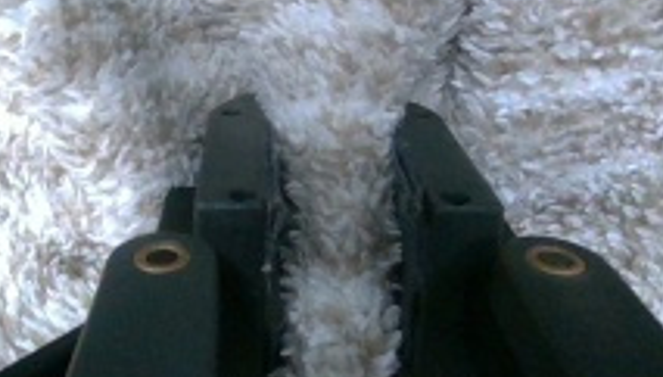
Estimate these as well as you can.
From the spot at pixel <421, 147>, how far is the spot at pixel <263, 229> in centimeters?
2.7 centimetres.
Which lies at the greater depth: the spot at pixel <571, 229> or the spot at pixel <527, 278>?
The spot at pixel <571, 229>.
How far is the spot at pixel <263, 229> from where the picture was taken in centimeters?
7.8 centimetres.
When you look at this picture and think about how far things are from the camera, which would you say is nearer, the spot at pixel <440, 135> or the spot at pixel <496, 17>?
The spot at pixel <440, 135>.
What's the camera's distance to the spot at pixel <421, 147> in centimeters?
9.2 centimetres.
